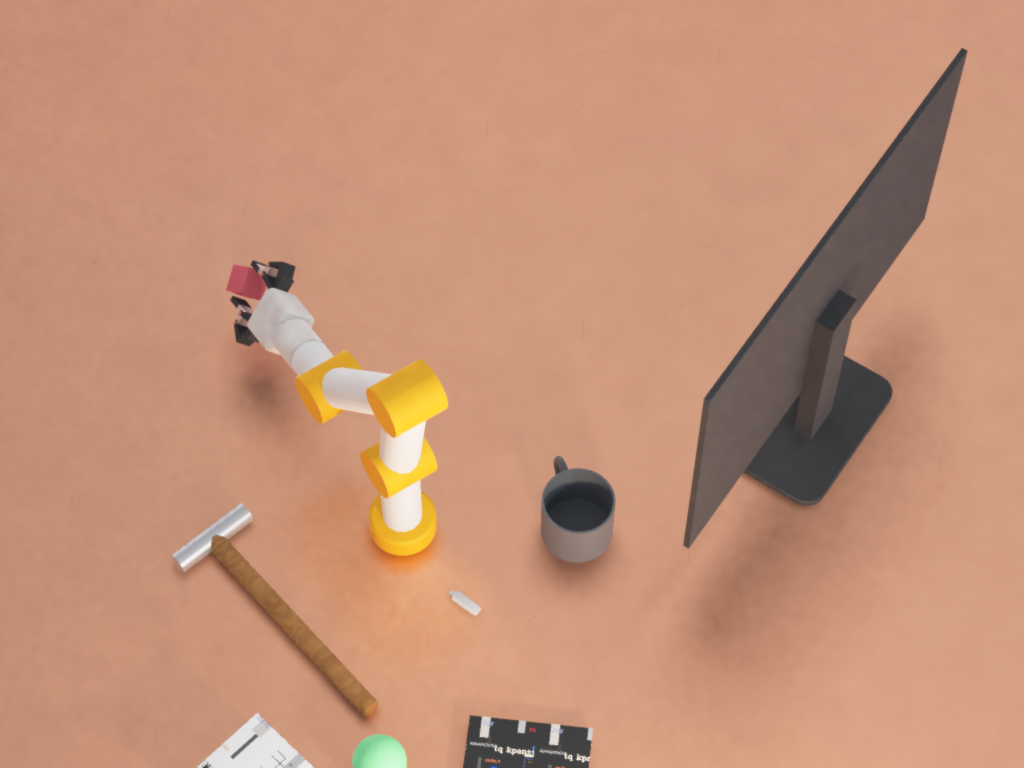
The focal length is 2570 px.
- Looking at this photo, what's the depth of the hammer seen at 271,601?
- roughly 3.16 meters
- Looking at this photo, what's the depth of the mug seen at 577,513?
- roughly 3.25 meters
- Looking at this photo, what's the depth of the point at 608,528?
- roughly 3.18 meters
